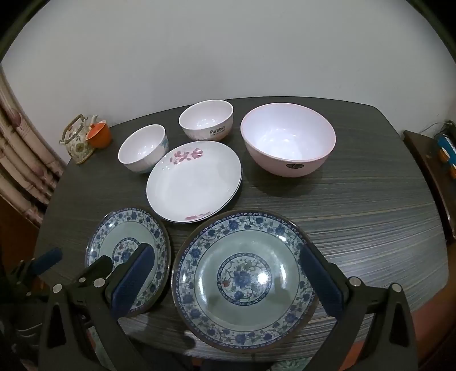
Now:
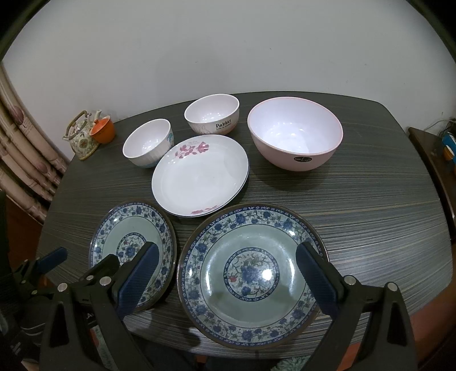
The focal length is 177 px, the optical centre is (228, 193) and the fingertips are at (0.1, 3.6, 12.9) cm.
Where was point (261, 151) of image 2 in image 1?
[254, 158]
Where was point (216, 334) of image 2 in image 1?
[210, 337]
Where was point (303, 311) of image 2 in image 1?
[295, 315]
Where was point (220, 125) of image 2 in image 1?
[214, 131]
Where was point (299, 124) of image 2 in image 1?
[292, 130]
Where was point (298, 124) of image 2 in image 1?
[291, 130]
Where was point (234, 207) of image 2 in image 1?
[228, 213]
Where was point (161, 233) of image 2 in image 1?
[156, 239]
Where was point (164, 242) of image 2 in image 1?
[159, 247]
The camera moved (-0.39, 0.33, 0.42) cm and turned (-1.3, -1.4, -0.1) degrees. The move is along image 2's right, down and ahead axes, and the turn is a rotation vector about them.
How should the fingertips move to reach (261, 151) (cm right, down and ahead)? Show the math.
In image 1: (254, 158)
Lens distortion: small
Corrected for the turn = (254, 158) rotated by (1.3, 1.4, 0.1) degrees = (259, 154)
Disparity in y = 154 − 151 = 3 px, too small to triangulate
Depth by eye ≈ 24.7 cm
Right of the camera ≈ 4.8 cm
Down from the camera ≈ -6.0 cm
From the fingertips = (right, down, depth) − fingertips = (4.8, -6.0, 24.7) − (0.1, 3.6, 12.9) = (4.7, -9.6, 11.8) cm
If I closed now, would that point be between the fingertips? no
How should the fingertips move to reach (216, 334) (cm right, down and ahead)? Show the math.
In image 1: (210, 337)
Lens distortion: too large to triangulate
Depth by eye ≈ 16.1 cm
Right of the camera ≈ -1.4 cm
Down from the camera ≈ 16.8 cm
From the fingertips = (right, down, depth) − fingertips = (-1.4, 16.8, 16.1) − (0.1, 3.6, 12.9) = (-1.5, 13.2, 3.2) cm
If I closed now, would that point be between the fingertips? no
